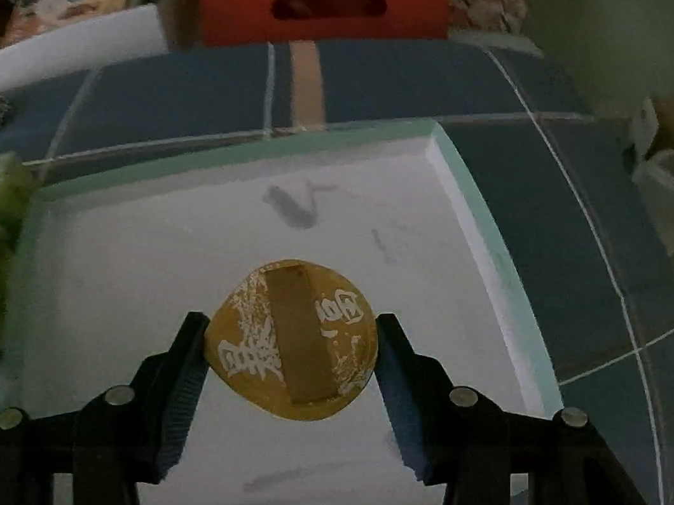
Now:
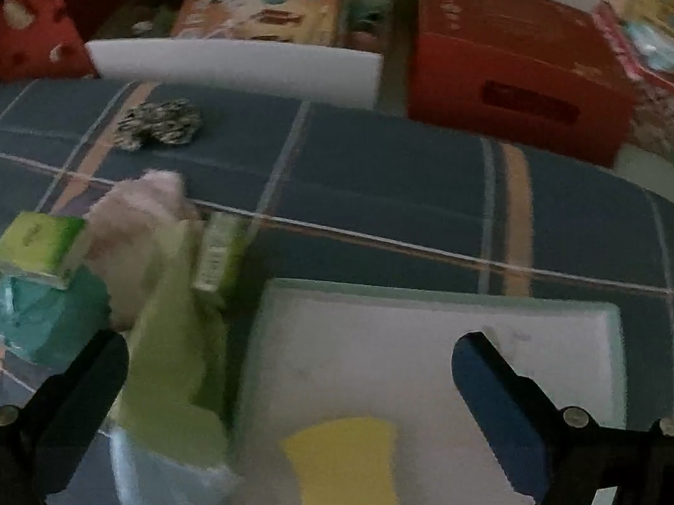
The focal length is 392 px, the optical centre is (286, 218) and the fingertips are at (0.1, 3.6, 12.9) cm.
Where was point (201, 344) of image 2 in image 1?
out of view
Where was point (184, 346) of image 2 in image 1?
out of view
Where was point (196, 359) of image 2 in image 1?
out of view
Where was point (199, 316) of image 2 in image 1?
out of view
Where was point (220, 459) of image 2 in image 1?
out of view
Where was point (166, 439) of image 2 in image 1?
out of view
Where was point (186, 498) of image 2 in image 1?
out of view
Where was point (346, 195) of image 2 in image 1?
[124, 119]
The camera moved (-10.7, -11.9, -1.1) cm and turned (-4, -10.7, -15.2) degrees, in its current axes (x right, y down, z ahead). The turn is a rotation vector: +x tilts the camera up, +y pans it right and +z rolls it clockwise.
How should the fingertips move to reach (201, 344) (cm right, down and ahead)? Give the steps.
Match in image 1: out of view, so can't triangulate
Depth by eye ≈ 26.0 cm
Right of the camera ≈ -5.9 cm
Down from the camera ≈ 8.8 cm
From the fingertips = (right, down, depth) - fingertips = (-5.9, 8.8, 26.0) - (0.1, 3.6, 12.9) = (-6.0, 5.2, 13.1) cm
If I closed now, would that point be between the fingertips? no
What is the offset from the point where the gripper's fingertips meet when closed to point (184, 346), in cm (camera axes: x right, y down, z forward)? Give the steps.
Match in image 1: out of view, so can't triangulate
Depth by eye ≈ 24.1 cm
Right of the camera ≈ -6.7 cm
Down from the camera ≈ 8.4 cm
From the fingertips = (right, down, depth) - fingertips = (-6.7, 8.4, 24.1) - (0.1, 3.6, 12.9) = (-6.8, 4.8, 11.2) cm
If I closed now, would that point be between the fingertips? no
